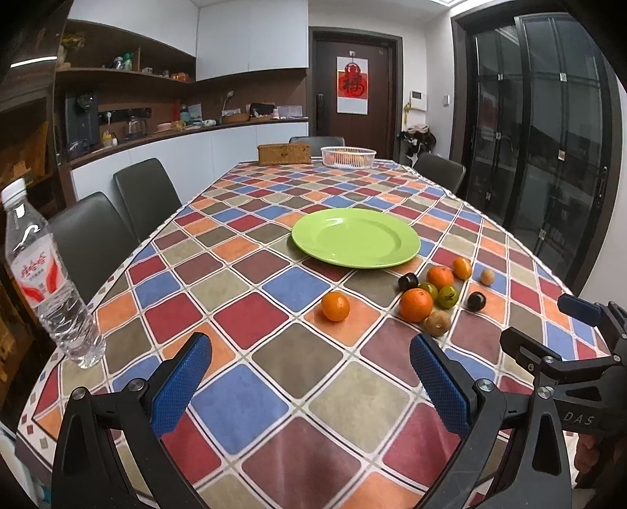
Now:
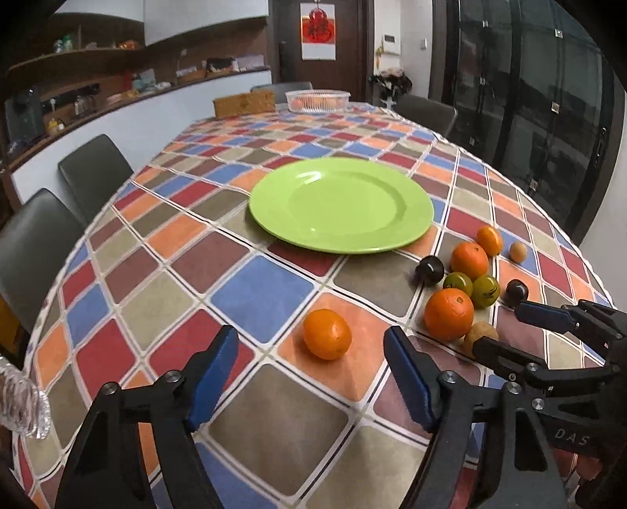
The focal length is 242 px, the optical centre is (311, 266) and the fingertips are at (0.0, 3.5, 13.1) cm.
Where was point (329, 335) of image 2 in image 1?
[335, 303]
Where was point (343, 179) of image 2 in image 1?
[359, 224]
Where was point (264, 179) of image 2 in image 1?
[301, 219]
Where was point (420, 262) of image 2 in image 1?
[402, 276]
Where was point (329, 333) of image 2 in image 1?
[336, 302]
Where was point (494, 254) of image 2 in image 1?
[465, 278]
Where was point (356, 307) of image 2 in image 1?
[356, 299]
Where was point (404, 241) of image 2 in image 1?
[393, 263]
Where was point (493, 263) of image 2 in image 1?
[464, 284]
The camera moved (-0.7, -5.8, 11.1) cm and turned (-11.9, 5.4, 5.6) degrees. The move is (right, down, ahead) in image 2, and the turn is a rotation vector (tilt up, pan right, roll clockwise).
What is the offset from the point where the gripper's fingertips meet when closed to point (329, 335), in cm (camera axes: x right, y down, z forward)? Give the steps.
Match in image 1: (335, 303)
Lens distortion: small
Corrected for the turn = (335, 303) rotated by (11.9, -5.4, -5.6) degrees = (313, 251)
Parallax in y = 251 - 335 = -84 px
Pixels from centre = 251 - 266 = -15 px
Depth = (focal length * move down - pixels from centre * move ahead) / parallax = (242 * (-5.8) - (-15) * 11.1) / (-84) = (-1403.6 - (-166.5)) / (-84) = -1237.1 / (-84) = 14.7 cm
Right of the camera = (x - centre x) * depth / focal length = (329 - 311) * 14.7 / 242 = 1.1 cm
Down from the camera = (y - centre y) * depth / focal length = (335 - 266) * 14.7 / 242 = 4.2 cm
Offset = (right, down, depth) - fingertips = (1.1, 4.2, 14.7) - (0.0, 3.5, 13.1) = (1.1, 0.7, 1.6) cm
Between the fingers? maybe
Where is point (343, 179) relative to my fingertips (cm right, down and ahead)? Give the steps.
Match in image 1: (359, 224)
Lens distortion: small
Corrected for the turn = (359, 224) rotated by (11.9, -5.4, -5.6) degrees = (331, 167)
Parallax in x = 331 - 343 = -12 px
Pixels from centre = 331 - 311 = 20 px
Depth = (focal length * move right - pixels from centre * move ahead) / parallax = (242 * (-0.7) - 20 * 11.1) / (-12) = (-169.4 - 222) / (-12) = -391.4 / (-12) = 32.6 cm
Right of the camera ≈ 4.7 cm
Down from the camera ≈ -12.4 cm
Offset = (right, down, depth) - fingertips = (4.7, -12.4, 32.6) - (0.0, 3.5, 13.1) = (4.7, -15.9, 19.5) cm
Between the fingers? no
